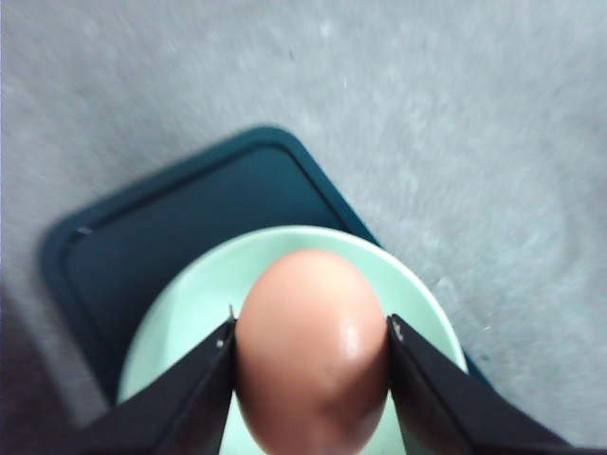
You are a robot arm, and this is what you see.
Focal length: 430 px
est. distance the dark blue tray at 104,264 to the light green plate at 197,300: 76 millimetres.
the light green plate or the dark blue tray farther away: The dark blue tray.
